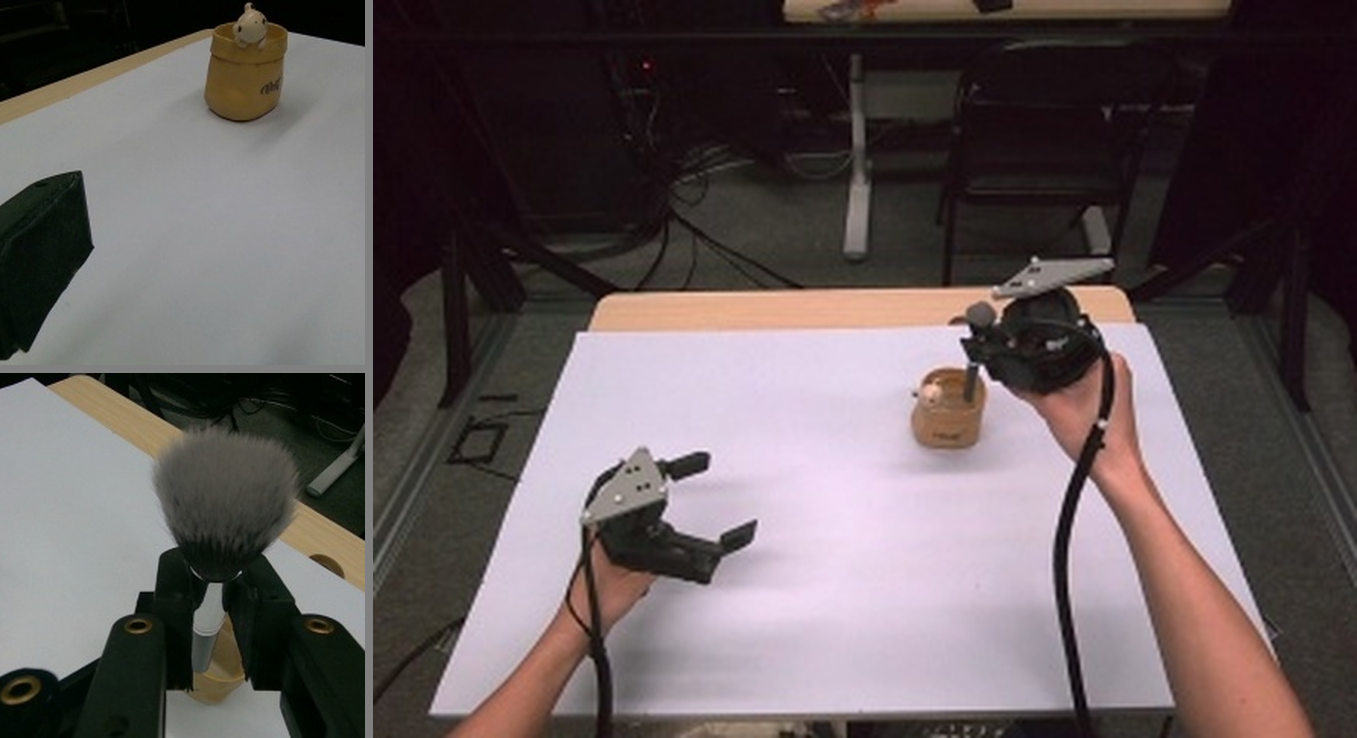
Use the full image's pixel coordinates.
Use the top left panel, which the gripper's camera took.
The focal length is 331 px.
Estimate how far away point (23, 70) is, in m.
0.986
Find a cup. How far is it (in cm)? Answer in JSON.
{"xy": [243, 72], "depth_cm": 30.7}
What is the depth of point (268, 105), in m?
0.338
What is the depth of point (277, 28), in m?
0.331
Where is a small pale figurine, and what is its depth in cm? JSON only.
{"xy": [249, 25], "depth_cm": 27.4}
